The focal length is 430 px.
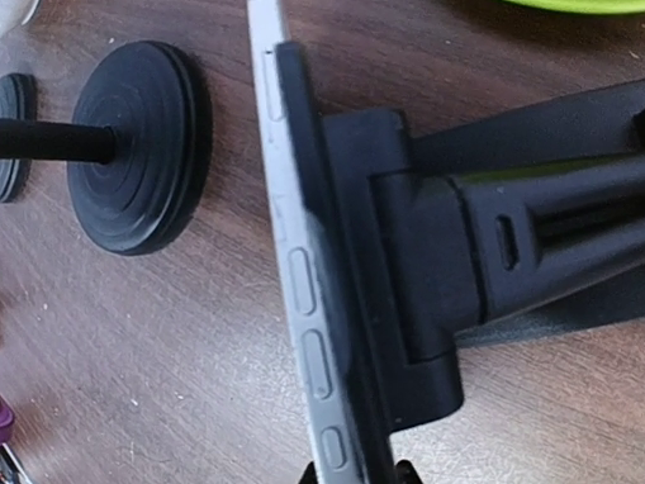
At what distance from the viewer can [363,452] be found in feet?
0.195

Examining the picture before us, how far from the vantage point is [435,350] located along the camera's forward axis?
60mm

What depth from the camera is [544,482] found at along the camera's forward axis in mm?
125

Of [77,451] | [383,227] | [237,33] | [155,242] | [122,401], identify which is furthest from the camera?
[77,451]

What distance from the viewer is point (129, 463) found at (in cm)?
24.8

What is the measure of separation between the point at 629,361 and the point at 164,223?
0.193m

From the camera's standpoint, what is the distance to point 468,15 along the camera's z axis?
0.128m

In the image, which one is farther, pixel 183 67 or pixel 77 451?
pixel 77 451

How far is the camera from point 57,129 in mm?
163

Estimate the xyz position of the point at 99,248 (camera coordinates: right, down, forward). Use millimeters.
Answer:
(-134, 4, 236)

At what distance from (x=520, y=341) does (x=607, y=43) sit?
10.3cm

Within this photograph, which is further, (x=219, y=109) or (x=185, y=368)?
(x=185, y=368)

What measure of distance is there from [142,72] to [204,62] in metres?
0.032

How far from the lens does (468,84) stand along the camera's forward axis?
131mm

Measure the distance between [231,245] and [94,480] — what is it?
0.874 ft

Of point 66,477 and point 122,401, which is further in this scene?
point 66,477

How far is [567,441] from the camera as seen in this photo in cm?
12.1

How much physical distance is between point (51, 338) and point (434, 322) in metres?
0.327

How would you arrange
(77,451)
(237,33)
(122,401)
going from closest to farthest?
(237,33), (122,401), (77,451)

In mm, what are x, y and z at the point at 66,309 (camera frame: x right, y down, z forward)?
(-182, 47, 266)

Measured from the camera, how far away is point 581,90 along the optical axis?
0.113 meters

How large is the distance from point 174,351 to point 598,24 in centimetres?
23.2

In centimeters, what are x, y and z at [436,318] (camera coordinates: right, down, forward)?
(1.6, 1.1, 6.0)
